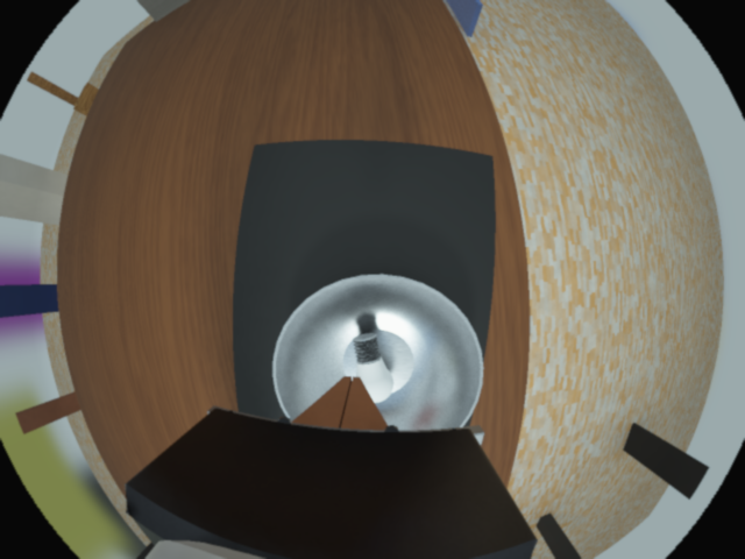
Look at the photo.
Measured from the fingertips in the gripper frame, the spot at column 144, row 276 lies 36 centimetres left, 6 centimetres up and 16 centimetres forward.
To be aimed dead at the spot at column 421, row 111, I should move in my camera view up.
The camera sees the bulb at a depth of 24 centimetres.
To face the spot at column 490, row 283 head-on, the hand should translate 15 centimetres right and 5 centimetres up.
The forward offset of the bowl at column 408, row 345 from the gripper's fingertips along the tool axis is 14 centimetres.
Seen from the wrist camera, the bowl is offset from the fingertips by 5 centimetres right.
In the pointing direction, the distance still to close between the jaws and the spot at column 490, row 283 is 15 centimetres.
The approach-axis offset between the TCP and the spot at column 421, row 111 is 15 centimetres.
